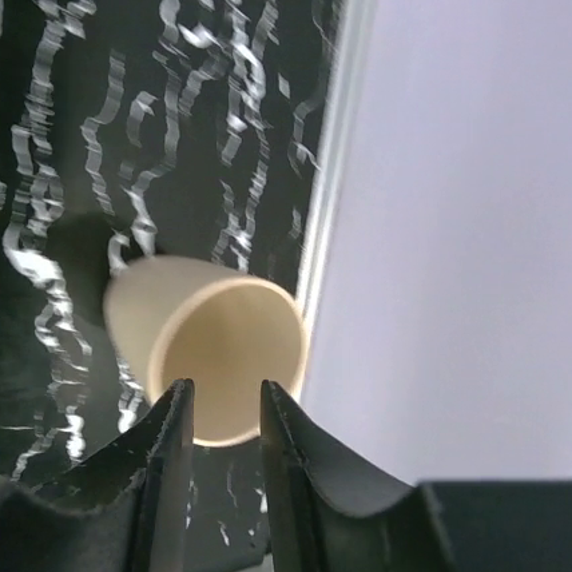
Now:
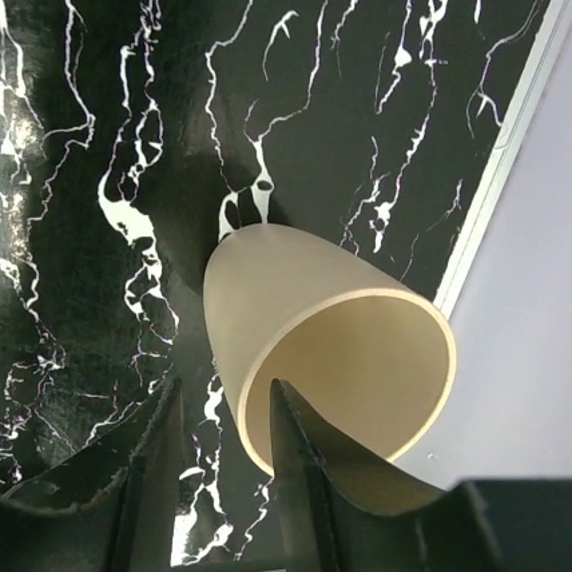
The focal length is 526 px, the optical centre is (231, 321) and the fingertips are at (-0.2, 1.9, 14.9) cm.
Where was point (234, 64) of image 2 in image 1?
[105, 134]
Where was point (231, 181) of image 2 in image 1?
[117, 226]
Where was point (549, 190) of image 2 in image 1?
[363, 212]
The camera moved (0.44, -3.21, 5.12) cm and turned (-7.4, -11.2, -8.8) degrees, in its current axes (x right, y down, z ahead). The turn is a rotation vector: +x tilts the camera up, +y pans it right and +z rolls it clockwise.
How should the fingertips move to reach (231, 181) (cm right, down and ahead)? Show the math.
In image 1: (117, 226)
Lens distortion: small
With the camera's turn undone = (117, 226) rotated by (7.4, 11.2, 8.8) degrees = (240, 148)
Disparity in y = 148 - 181 = -33 px
Pixels from centre = 148 - 321 = -173 px
Depth = (focal length * move down - pixels from centre * move ahead) / disparity = (526 * (-3.21) - (-173) * 5.12) / (-33) = (-1688.46 - (-885.76)) / (-33) = -802.7 / (-33) = 24.3 cm
Right of the camera = (x - centre x) * depth / focal length = (231 - 231) * 24.3 / 526 = 0.0 cm
Down from the camera = (y - centre y) * depth / focal length = (181 - 321) * 24.3 / 526 = -6.5 cm
From the fingertips = (right, down, depth) - fingertips = (0.0, -6.5, 24.3) - (-0.2, 1.9, 14.9) = (0.2, -8.4, 9.4) cm
If I closed now, would that point be between the fingertips? no
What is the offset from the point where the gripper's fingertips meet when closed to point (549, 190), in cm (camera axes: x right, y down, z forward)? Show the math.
In image 1: (363, 212)
Lens distortion: too large to triangulate
Estimated depth ~ 27.8 cm
Right of the camera ~ 17.1 cm
Down from the camera ~ -7.0 cm
From the fingertips = (right, down, depth) - fingertips = (17.1, -7.0, 27.8) - (-0.2, 1.9, 14.9) = (17.3, -8.9, 12.9) cm
If I closed now, would that point be between the fingertips? no
